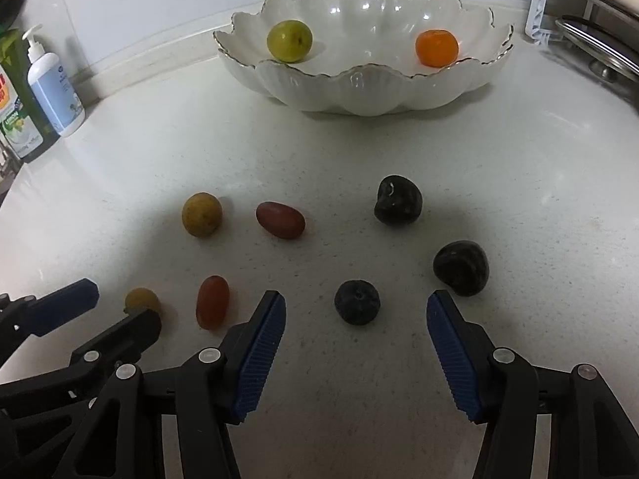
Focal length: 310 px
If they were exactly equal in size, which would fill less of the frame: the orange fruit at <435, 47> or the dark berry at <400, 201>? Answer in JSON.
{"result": "the orange fruit"}
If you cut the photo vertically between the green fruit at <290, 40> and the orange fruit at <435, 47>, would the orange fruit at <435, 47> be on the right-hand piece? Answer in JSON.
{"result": "yes"}
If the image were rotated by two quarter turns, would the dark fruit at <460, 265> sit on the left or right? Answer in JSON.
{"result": "left"}
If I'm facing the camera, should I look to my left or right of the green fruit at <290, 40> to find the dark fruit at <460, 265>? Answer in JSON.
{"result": "left"}
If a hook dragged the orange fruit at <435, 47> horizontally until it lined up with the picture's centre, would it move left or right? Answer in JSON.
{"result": "left"}
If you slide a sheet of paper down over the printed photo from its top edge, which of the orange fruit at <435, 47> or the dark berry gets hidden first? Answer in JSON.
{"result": "the orange fruit"}
